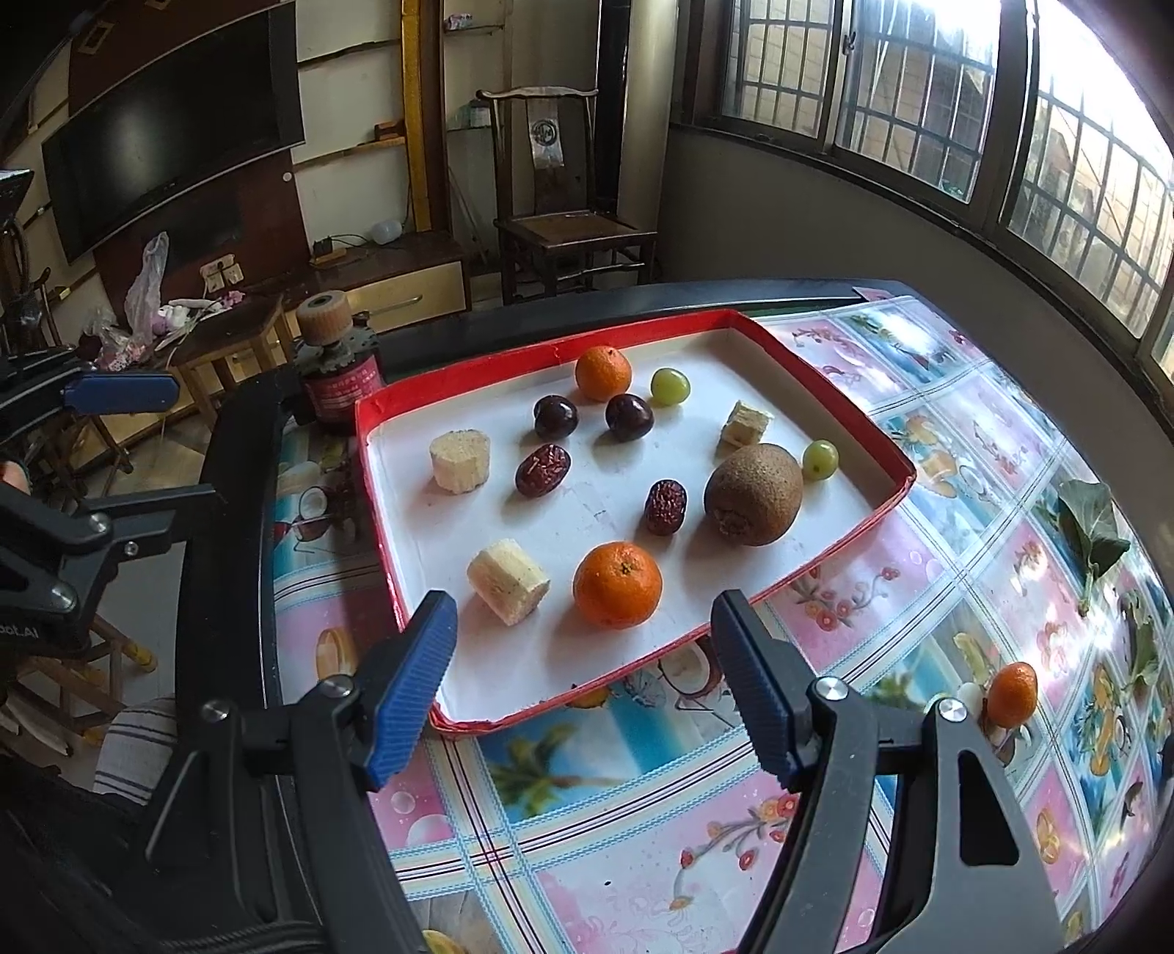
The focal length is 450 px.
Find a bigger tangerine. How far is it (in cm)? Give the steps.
Pixel: (617, 584)
Edge pixels: (572, 585), (662, 585)
Apparent span = 662 - 572 = 90 px
Actual span ~ 3.6 cm
Depth = focal length * actual span / apparent span = 450 * 3.6 / 90 = 18.0 cm
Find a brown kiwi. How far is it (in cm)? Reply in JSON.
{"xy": [753, 494], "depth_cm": 19.7}
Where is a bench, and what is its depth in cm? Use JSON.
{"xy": [227, 328], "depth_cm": 96.6}
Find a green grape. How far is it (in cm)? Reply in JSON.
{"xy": [670, 386], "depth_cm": 27.8}
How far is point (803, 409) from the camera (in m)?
0.292
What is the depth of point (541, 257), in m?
1.231
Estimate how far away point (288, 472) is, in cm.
24.0
